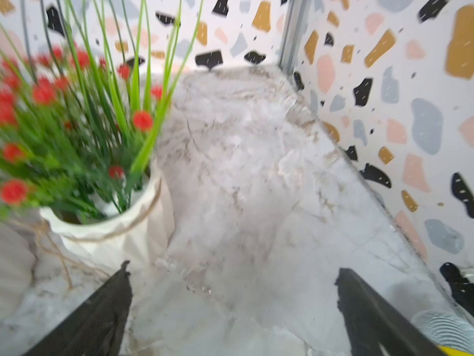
how far in front of the tool tip is the orange-red plant near [112, 231], along the approach
(in centimeters)
Answer:
5.7
left or right of the jaws: the orange-red plant near [112, 231]
Answer:
left
